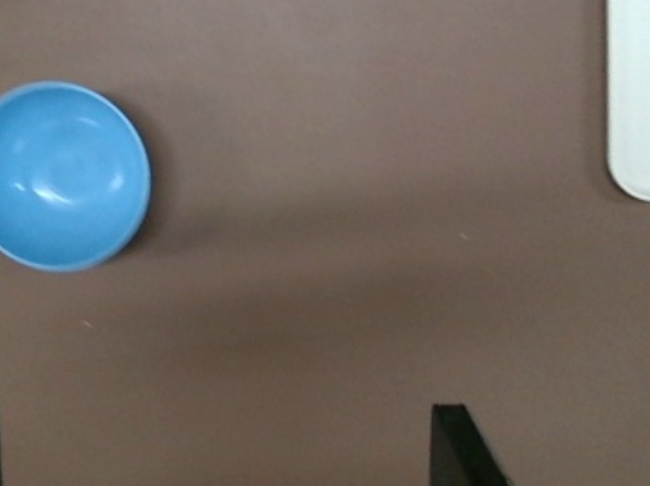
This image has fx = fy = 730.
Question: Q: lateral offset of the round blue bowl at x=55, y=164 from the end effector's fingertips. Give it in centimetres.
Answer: left: 14.8 centimetres

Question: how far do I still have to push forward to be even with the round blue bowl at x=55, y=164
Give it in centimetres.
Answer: approx. 39.0 centimetres

